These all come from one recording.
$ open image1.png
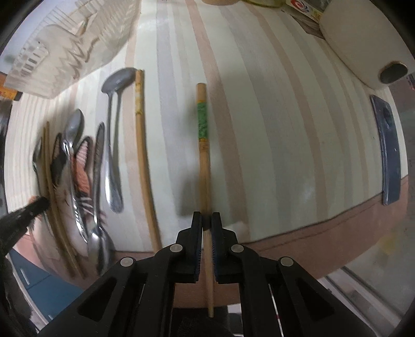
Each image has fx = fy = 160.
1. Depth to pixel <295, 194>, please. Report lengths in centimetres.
About 11.5 cm
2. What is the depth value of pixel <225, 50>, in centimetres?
About 11.7 cm
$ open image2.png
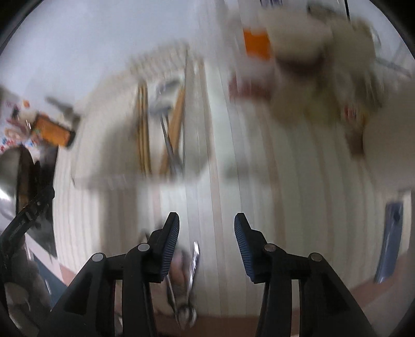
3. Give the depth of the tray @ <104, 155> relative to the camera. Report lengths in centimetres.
About 29.2 cm
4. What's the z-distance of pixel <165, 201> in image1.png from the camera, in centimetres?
About 11.9 cm
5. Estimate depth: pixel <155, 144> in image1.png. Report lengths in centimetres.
About 11.9 cm
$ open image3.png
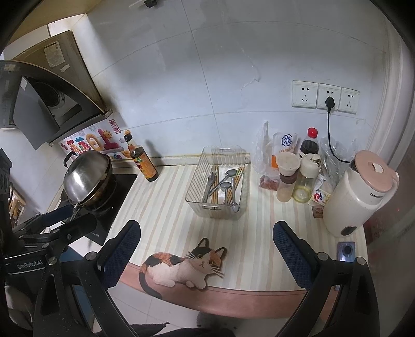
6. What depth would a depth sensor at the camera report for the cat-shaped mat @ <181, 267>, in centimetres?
About 42.7 cm
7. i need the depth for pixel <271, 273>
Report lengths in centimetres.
About 35.7 cm
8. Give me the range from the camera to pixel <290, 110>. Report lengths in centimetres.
About 43.6 cm
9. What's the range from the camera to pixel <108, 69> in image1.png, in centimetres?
About 12.5 cm
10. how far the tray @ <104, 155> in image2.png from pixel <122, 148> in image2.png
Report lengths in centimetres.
About 5.6 cm
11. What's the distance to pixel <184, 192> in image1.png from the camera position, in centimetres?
About 11.9 cm
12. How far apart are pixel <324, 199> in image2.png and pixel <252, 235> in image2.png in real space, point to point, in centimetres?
About 17.1 cm
